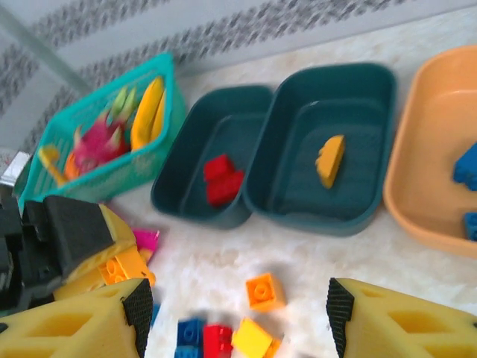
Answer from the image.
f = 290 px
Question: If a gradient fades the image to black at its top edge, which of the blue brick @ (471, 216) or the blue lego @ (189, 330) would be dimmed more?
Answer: the blue brick

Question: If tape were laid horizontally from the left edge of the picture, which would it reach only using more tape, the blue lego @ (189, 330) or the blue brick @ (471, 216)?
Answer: the blue brick

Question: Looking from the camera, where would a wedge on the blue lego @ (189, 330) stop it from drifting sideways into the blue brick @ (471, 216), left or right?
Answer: right

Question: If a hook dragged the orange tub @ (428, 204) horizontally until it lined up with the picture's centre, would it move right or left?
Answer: left

